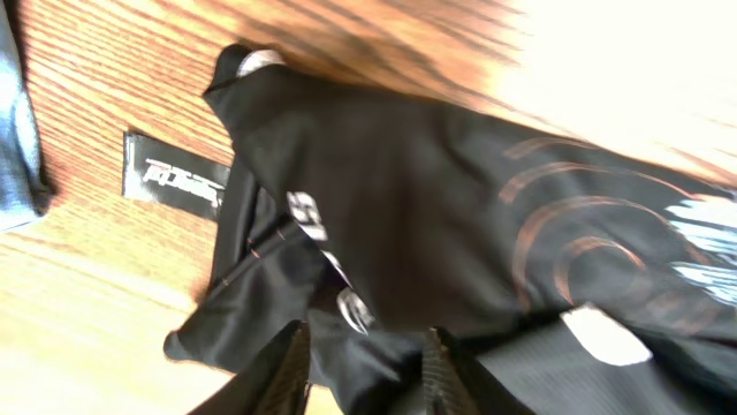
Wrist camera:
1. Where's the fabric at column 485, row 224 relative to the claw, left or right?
From what I can see, right.
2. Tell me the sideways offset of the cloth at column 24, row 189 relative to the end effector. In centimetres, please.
It comes to 14.6 cm to the left.
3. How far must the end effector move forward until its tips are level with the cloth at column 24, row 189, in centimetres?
Looks like 7.3 cm.
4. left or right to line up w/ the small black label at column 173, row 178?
Left, as far as I can tell.
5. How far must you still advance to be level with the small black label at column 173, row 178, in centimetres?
The small black label at column 173, row 178: 7.7 cm.
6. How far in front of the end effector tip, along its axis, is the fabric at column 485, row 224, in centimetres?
Approx. 4.7 cm.
